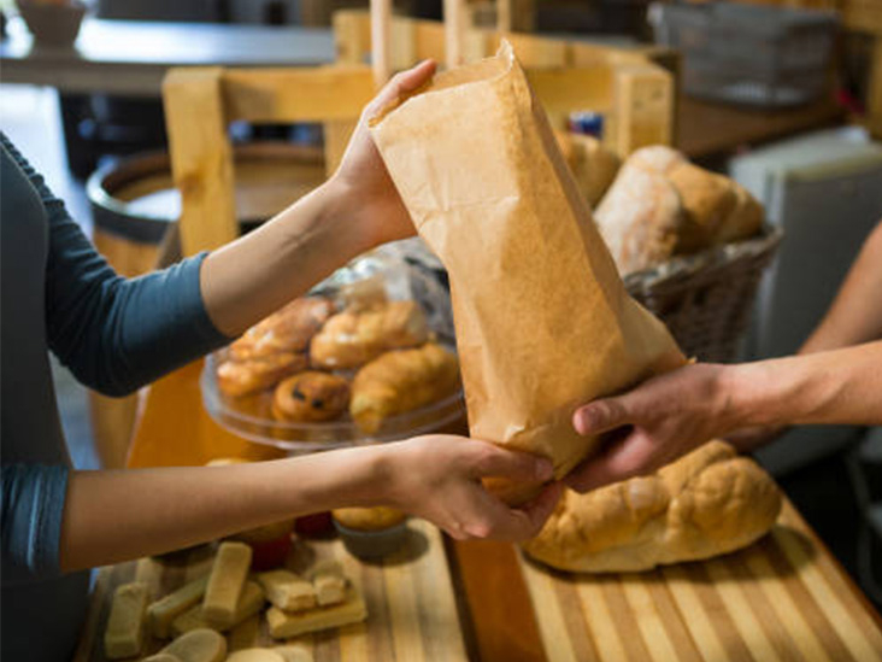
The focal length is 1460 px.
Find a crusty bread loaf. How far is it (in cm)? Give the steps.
Pixel: (663, 516)
Edge pixels: (525, 550), (776, 487)
Size in pixels = √((776 - 525)² + (550 - 487)²) = 259 px
True size ≈ 24.0 cm
Distance = focal length × true size / size in pixels = 1460 × 24.0 / 259 = 135.3 cm
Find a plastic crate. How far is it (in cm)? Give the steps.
Pixel: (750, 52)
Edge pixels: (656, 35), (827, 64)
Size in pixels = √((827 - 656)² + (64 - 35)²) = 173 px
True size ≈ 36.7 cm
Distance = focal length × true size / size in pixels = 1460 × 36.7 / 173 = 309.7 cm
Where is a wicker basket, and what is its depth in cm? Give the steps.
Pixel: (707, 294)
Edge pixels: (664, 322), (782, 236)
Size in pixels = √((782 - 664)² + (322 - 236)²) = 146 px
True size ≈ 16.4 cm
Distance = focal length × true size / size in pixels = 1460 × 16.4 / 146 = 164.0 cm
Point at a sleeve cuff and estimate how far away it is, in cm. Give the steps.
Pixel: (197, 303)
Edge pixels: (184, 259), (210, 347)
Size in pixels = √((210 - 184)² + (347 - 259)²) = 92 px
True size ≈ 8.1 cm
Distance = focal length × true size / size in pixels = 1460 × 8.1 / 92 = 128.5 cm
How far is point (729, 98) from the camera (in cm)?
314.4
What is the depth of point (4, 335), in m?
1.141
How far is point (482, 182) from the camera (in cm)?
112.4
